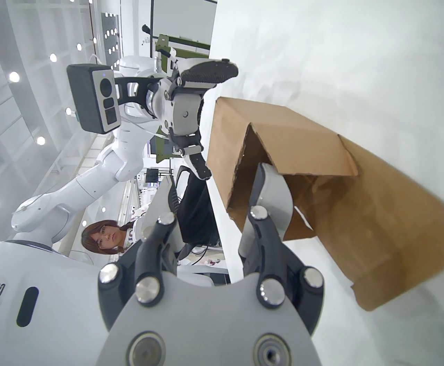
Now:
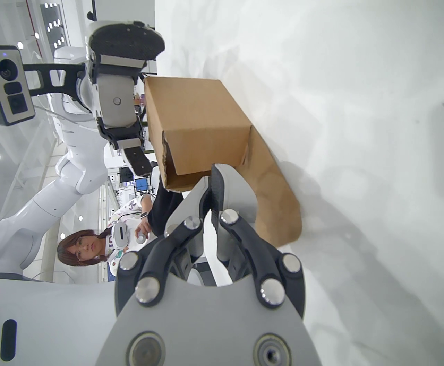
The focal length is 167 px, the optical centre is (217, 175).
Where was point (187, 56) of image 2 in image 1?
[244, 78]
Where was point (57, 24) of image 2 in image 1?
[113, 32]
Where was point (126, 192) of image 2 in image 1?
[149, 192]
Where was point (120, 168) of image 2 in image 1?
[147, 169]
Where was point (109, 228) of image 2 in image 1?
[132, 222]
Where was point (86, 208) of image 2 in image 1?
[111, 200]
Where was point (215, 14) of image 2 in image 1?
[282, 47]
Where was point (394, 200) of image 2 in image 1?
out of view
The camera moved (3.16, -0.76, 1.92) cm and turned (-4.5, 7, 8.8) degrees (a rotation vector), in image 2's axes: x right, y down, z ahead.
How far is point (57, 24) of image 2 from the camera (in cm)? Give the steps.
Match in image 1: (113, 32)
Lens distortion: too large to triangulate
Estimated depth ≈ 418.9 cm
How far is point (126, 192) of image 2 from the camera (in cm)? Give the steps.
Match in image 1: (149, 192)
Lens distortion: small
With the camera's turn undone = (149, 192) rotated by (4.5, -7, -8.8) degrees = (127, 192)
Shift in x = 127 - 126 = 1 px, too small to triangulate
Estimated depth ≈ 545.5 cm
